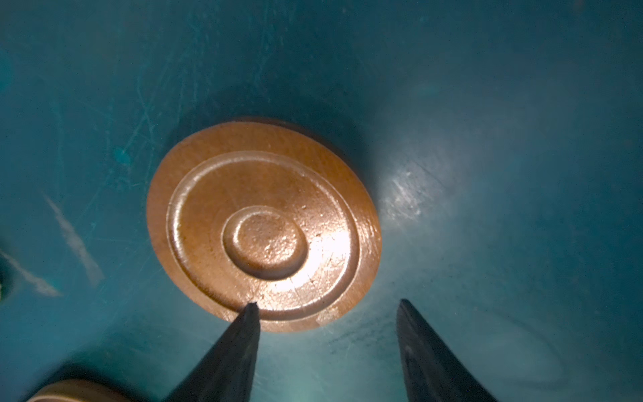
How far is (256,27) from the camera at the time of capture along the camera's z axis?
0.08 m

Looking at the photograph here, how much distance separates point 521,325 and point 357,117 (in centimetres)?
15.0

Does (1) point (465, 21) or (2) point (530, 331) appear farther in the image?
(2) point (530, 331)

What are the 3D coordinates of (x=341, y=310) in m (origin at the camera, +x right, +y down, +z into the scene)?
(0.010, 0.063, 0.122)

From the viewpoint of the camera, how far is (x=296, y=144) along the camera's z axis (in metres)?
0.09

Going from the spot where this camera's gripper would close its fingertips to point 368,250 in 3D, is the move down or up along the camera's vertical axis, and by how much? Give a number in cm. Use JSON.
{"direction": "up", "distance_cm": 2.2}

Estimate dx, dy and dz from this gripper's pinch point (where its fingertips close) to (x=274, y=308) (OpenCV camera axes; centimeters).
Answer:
(-2.6, 1.3, 3.0)

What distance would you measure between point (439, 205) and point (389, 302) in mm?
62

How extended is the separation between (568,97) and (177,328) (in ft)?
0.76

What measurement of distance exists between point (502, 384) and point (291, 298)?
15.9 cm

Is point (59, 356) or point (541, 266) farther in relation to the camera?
point (59, 356)

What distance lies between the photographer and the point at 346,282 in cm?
11.5

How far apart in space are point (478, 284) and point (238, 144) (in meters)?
0.14

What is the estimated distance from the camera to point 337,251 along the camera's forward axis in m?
0.11

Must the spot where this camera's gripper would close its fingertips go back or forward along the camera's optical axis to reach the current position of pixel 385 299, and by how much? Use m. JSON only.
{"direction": "forward", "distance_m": 0.035}

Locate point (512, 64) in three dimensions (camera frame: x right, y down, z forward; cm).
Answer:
(6.9, -4.2, 8.3)

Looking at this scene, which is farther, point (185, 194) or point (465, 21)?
point (185, 194)

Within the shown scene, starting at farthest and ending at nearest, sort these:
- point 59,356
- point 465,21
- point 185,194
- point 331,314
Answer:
point 59,356 > point 331,314 > point 185,194 > point 465,21

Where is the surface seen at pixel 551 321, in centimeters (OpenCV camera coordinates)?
(13.1, 7.3, 13.0)

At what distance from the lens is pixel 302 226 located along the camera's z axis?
0.11 meters

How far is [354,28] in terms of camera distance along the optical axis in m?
0.08

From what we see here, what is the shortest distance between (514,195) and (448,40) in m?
0.07

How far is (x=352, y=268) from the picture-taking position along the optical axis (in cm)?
11.2

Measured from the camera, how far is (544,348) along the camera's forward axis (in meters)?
0.14

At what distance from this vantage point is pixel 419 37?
0.265 feet

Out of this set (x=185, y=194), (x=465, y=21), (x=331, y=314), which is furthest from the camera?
(x=331, y=314)

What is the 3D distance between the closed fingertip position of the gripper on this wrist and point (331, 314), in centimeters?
3.3
